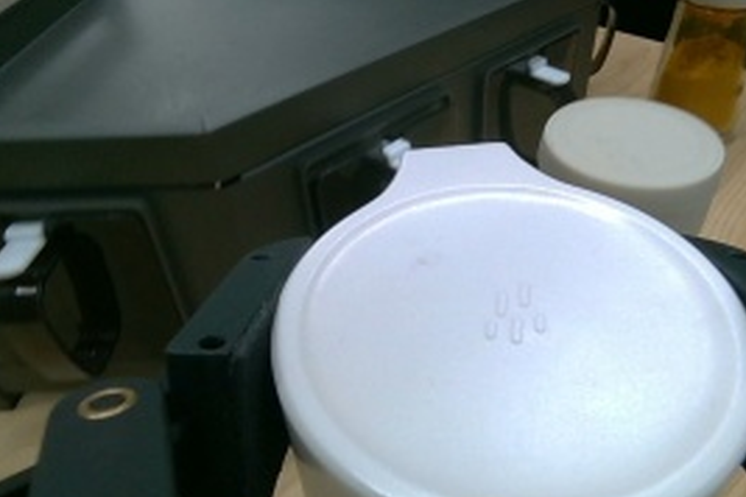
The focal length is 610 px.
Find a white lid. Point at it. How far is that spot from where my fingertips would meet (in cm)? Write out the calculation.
Where the fingertips would meet: pixel (479, 284), depth ~ 11.4 cm
White lid: pixel (521, 378), depth ~ 6.8 cm
Ahead = object depth - fingertip depth = 6.8 - 11.4 = -4.6 cm
Right of the fingertips ~ 0.1 cm
Down from the fingertips ~ 0.8 cm
Straight-line distance = sqrt(ahead**2 + right**2 + down**2) = sqrt((-4.6)**2 + 0.1**2 + 0.8**2) = 4.7 cm
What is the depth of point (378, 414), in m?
0.064
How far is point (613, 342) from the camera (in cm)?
7.2
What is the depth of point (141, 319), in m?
0.268
